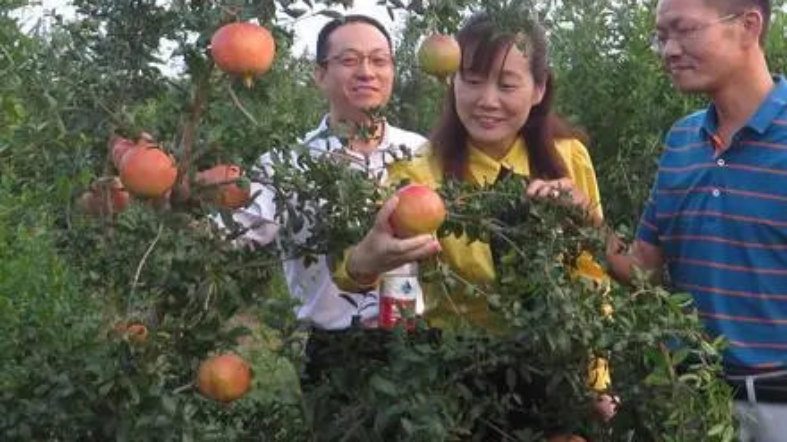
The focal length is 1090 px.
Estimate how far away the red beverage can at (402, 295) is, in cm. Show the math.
Endpoints: (394, 269), (394, 326)
Actual size ≈ 11.0 cm
Size in the image = 326 - 269 = 57 px
Depth = focal length · actual size / size in the image = 1090 · 11.0 / 57 = 210.4 cm
